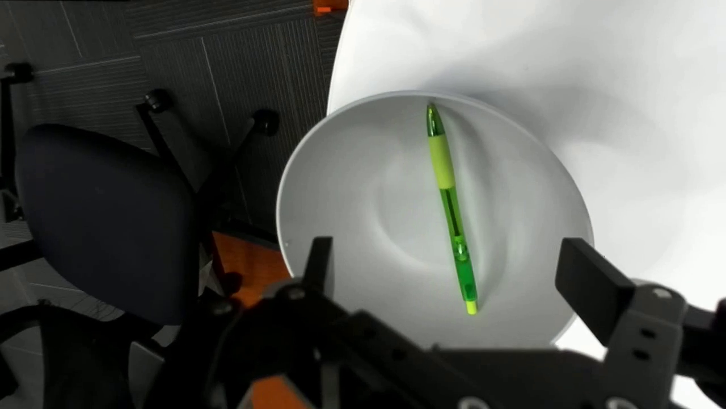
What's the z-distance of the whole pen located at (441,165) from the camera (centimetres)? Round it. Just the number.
25

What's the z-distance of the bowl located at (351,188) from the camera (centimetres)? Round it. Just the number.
28

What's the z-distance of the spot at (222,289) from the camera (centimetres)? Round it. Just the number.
127

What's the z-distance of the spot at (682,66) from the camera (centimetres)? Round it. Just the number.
21

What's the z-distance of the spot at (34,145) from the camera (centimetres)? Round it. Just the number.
89

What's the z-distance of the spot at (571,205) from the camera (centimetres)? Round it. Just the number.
20

